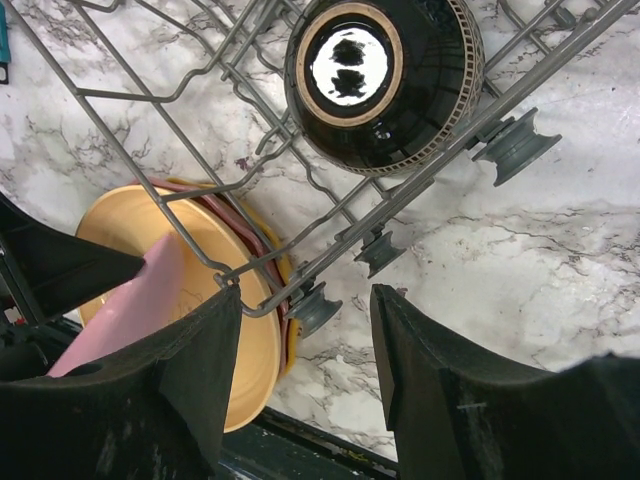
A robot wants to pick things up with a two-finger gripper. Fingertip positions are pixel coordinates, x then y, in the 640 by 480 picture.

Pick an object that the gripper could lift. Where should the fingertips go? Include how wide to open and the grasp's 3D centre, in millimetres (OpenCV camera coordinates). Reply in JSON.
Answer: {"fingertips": [[174, 143], [182, 220]], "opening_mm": 49, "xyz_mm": [-92, -39, 250]}

